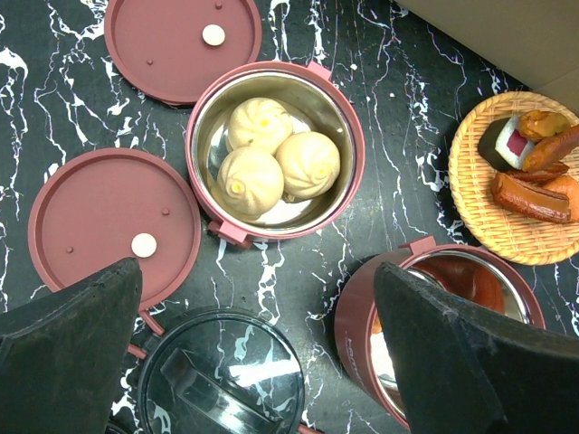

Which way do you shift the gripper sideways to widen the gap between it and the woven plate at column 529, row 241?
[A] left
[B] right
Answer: A
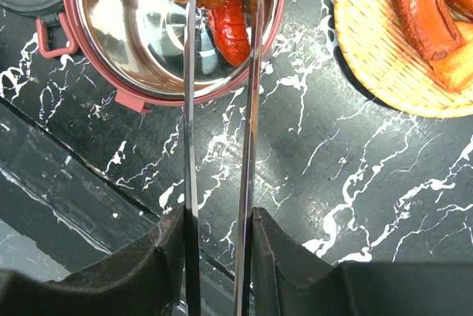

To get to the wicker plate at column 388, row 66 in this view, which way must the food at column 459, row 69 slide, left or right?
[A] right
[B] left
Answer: B
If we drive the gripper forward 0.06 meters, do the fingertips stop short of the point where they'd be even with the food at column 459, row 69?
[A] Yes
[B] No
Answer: A
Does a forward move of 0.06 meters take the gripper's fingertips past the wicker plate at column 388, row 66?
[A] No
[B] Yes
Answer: A
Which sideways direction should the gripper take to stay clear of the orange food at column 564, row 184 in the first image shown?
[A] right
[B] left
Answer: B
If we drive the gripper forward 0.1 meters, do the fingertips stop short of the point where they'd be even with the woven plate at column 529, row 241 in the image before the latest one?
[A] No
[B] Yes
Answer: B
